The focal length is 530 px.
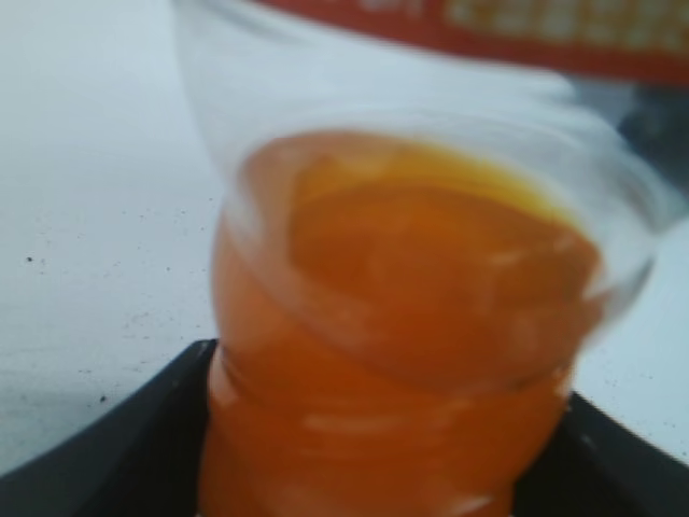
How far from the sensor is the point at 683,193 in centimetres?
27.8

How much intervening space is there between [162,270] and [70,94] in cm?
16.2

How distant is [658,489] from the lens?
6.6 cm

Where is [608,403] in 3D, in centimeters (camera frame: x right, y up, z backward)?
(8.1, -5.0, -16.4)

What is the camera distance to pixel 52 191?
0.219 m

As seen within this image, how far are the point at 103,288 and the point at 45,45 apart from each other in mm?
238

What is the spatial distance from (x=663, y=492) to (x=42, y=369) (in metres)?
0.150

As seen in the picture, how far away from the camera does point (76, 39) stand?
354mm

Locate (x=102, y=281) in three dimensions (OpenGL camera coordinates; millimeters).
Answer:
(-82, -14, -180)

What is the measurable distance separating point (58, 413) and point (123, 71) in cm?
24.0

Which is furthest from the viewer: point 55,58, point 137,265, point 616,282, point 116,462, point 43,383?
point 55,58

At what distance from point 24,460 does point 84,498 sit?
8.7 cm

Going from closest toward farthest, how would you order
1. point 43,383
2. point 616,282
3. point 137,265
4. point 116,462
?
1. point 116,462
2. point 43,383
3. point 137,265
4. point 616,282

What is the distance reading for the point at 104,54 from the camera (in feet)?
1.106

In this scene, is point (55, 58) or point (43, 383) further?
point (55, 58)

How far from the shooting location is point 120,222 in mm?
207

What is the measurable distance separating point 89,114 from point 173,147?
0.054 metres

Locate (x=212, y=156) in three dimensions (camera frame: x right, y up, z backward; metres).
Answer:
(-0.064, 0.041, -0.257)

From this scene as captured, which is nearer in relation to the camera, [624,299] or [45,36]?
[624,299]

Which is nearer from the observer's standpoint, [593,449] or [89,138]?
[593,449]

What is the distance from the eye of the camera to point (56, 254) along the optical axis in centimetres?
18.9

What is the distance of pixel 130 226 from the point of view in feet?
0.674

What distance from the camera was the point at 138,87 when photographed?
30.6cm
